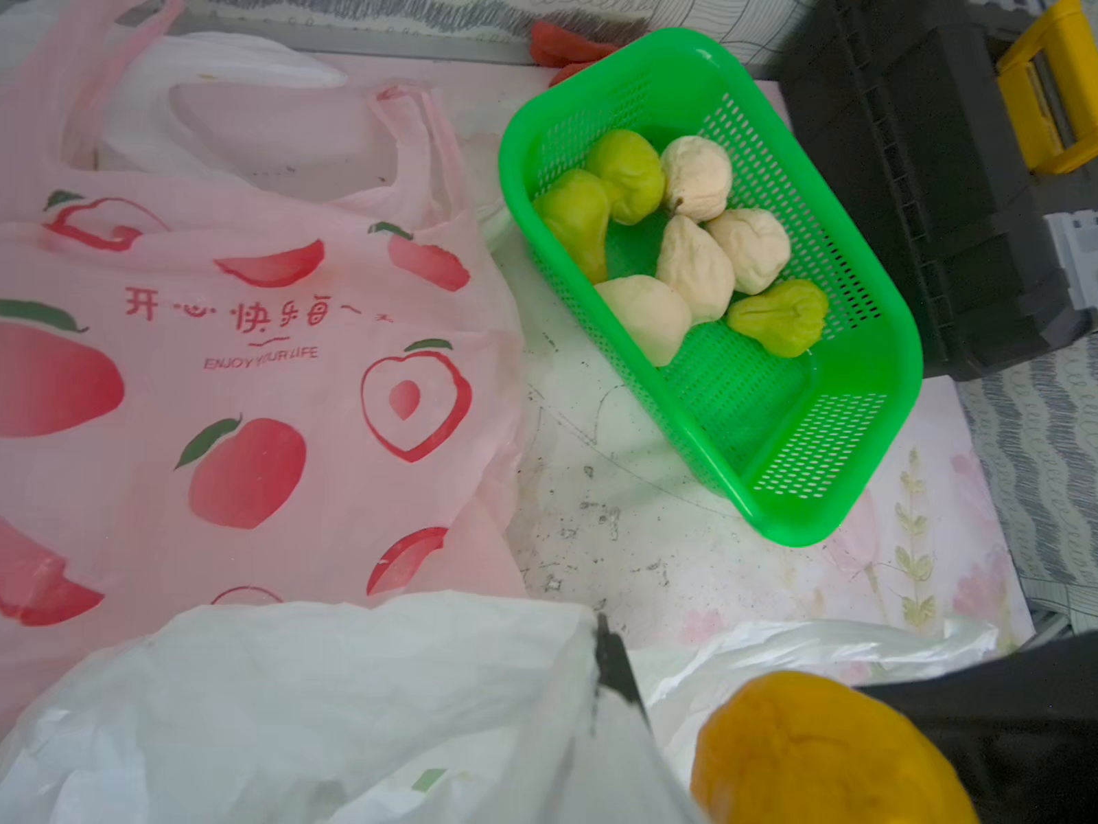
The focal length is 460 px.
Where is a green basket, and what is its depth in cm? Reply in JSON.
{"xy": [779, 430], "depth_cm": 47.2}
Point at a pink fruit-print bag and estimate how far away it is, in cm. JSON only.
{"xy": [235, 364], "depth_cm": 25.5}
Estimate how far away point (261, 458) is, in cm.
23.9
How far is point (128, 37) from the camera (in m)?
0.276
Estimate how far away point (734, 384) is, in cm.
46.5
